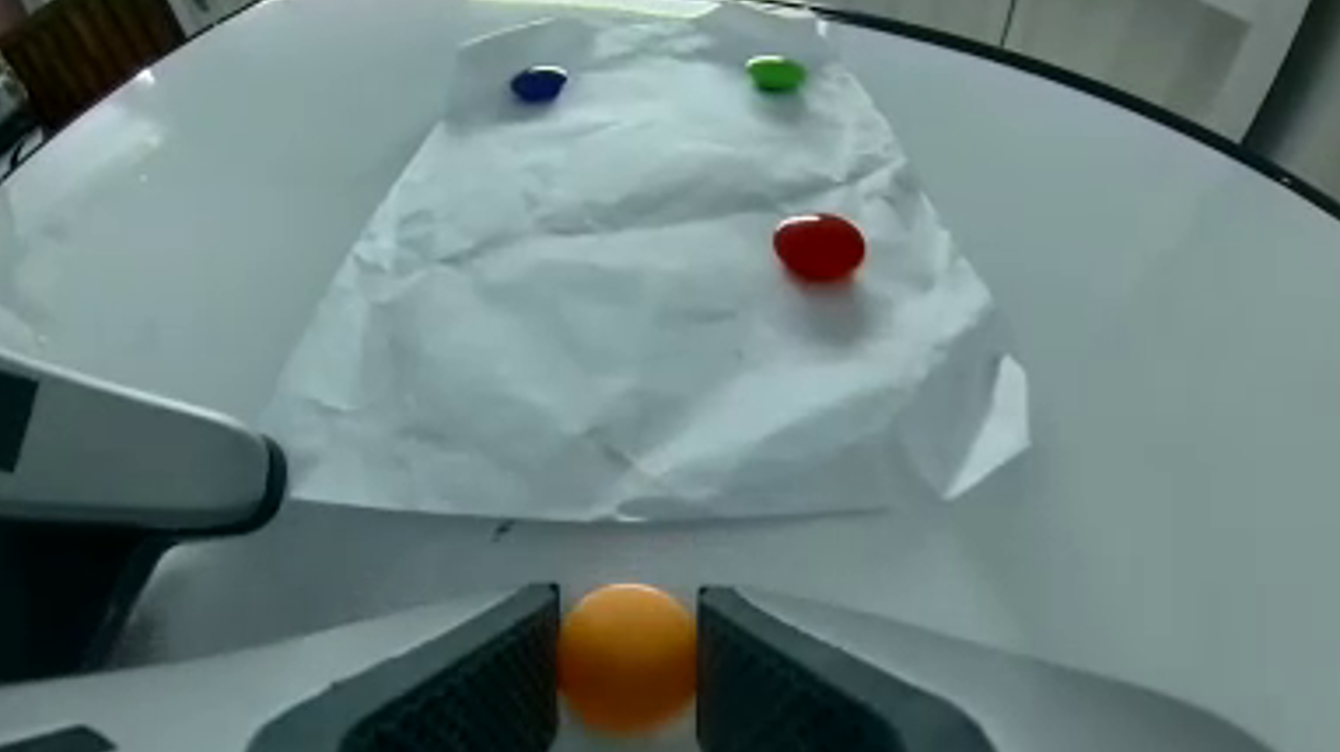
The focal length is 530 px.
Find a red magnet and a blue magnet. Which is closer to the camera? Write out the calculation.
Red magnet: at (816, 250), depth ≈ 16.5 cm
Blue magnet: at (540, 85), depth ≈ 25.8 cm
Compare the depths: 16.5 < 25.8
Closer: red magnet
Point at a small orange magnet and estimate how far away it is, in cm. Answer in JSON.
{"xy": [624, 662], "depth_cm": 9.6}
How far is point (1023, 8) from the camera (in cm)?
106.4
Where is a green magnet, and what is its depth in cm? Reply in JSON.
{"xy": [774, 71], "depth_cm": 24.7}
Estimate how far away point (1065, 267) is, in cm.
16.5
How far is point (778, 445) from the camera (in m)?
0.133
